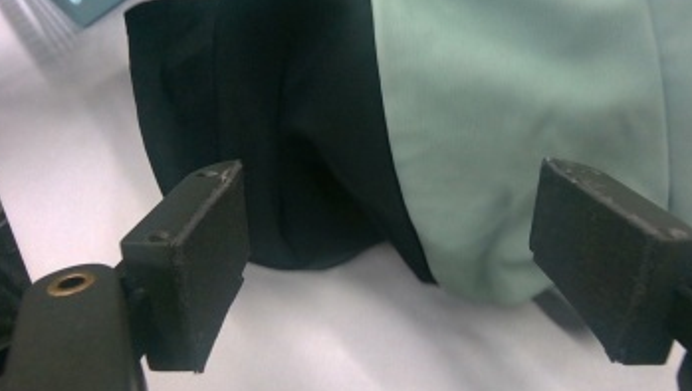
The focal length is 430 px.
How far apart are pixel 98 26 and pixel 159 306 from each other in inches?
13.68

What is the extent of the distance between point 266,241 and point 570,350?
0.376 feet

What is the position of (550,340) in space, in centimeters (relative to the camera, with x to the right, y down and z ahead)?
(7.1, 5.0, 14.6)

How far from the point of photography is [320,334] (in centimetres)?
17.1

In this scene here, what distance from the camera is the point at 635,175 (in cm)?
10.2

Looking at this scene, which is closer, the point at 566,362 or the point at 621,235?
the point at 621,235

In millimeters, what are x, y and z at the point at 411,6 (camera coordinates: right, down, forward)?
(17, -48, 110)

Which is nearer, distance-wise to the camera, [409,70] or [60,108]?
[409,70]

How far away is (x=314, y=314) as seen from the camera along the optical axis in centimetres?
17.6

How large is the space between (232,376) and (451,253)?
10.5 centimetres

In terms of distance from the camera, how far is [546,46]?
105mm

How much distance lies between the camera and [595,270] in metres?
0.080

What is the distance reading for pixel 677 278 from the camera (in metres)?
0.068

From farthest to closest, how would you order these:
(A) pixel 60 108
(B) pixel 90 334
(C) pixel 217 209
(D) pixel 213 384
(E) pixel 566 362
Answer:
1. (A) pixel 60 108
2. (D) pixel 213 384
3. (E) pixel 566 362
4. (C) pixel 217 209
5. (B) pixel 90 334

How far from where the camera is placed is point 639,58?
0.102 m

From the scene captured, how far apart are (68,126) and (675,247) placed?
32.6 cm

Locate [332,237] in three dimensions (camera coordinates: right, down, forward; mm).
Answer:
(-5, 16, 168)

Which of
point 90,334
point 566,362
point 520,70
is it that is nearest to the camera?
point 90,334

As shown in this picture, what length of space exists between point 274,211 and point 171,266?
0.298ft

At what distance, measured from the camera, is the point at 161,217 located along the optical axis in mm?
78

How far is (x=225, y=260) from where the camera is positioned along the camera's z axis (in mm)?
88

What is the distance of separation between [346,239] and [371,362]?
4.7 centimetres

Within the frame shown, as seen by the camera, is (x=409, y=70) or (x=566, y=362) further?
(x=566, y=362)
